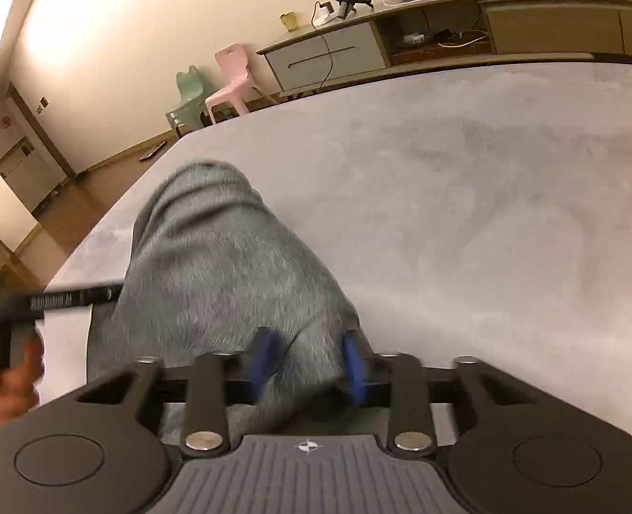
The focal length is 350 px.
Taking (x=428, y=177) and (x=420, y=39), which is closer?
(x=428, y=177)

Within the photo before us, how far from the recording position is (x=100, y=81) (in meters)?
2.799

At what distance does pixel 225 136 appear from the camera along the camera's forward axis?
25.88 inches

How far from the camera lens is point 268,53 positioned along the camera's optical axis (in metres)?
1.669

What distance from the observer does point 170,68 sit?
93.92 inches

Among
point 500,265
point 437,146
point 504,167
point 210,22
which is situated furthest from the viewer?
point 210,22

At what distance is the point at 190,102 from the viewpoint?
2295mm

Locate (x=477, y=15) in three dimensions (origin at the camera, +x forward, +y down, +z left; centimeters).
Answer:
(120.6, -107.7, -72.7)

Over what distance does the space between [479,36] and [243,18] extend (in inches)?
56.66

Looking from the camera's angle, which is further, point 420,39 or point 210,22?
point 210,22

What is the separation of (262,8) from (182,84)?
99.7 centimetres

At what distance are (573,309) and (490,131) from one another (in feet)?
0.706

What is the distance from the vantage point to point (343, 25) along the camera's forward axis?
4.516 ft

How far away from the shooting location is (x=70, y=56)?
2.622 m

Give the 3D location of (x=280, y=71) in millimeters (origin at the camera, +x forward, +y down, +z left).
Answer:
(1728, -995, 189)

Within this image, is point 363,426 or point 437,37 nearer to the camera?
point 363,426

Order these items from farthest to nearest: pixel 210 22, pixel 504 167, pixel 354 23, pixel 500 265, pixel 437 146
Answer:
pixel 210 22 → pixel 354 23 → pixel 437 146 → pixel 504 167 → pixel 500 265

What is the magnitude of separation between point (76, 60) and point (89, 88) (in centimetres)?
37.4

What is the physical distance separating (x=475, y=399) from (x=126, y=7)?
10.433 ft

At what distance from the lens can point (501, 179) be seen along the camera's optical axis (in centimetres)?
26.0

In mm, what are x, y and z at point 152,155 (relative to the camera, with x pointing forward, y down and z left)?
(2879, -913, 1464)

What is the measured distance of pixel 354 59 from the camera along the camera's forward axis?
149.2 cm

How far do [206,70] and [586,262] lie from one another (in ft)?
8.897
